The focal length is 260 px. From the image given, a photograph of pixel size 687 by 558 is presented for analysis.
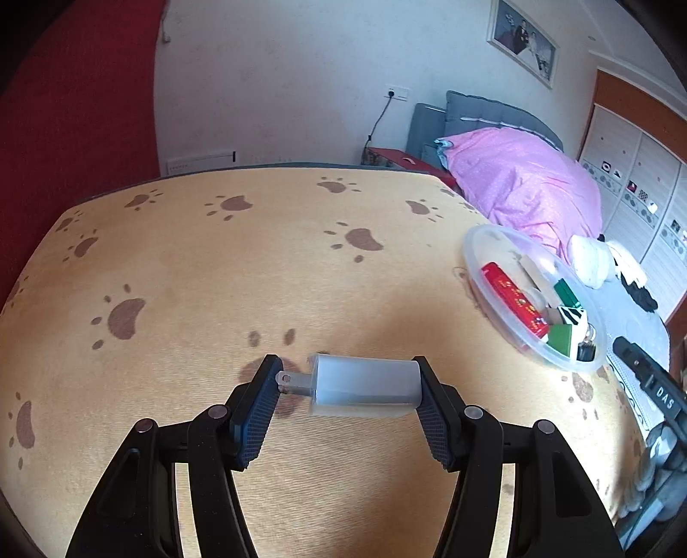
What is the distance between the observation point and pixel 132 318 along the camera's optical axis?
0.17m

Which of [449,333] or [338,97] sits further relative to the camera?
[338,97]

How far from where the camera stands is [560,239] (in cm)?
86.5

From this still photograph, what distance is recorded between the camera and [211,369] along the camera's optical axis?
15.5 centimetres

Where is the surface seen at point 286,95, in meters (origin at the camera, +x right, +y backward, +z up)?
(-0.313, -1.127, 1.066)

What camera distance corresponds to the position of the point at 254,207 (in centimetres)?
30.0

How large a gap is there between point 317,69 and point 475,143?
1.01 m

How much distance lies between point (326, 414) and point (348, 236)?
21.5cm

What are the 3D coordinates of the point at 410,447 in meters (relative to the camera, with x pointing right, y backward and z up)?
(0.041, -0.139, -0.096)

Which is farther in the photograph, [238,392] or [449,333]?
[449,333]

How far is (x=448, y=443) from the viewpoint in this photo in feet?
0.22

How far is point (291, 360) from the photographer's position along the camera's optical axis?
0.562ft

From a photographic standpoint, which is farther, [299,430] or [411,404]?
[299,430]

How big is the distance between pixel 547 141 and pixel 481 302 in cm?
260.3

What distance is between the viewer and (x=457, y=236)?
13.19 inches

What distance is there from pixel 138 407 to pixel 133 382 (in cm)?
2.0

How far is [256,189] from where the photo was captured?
0.34 m
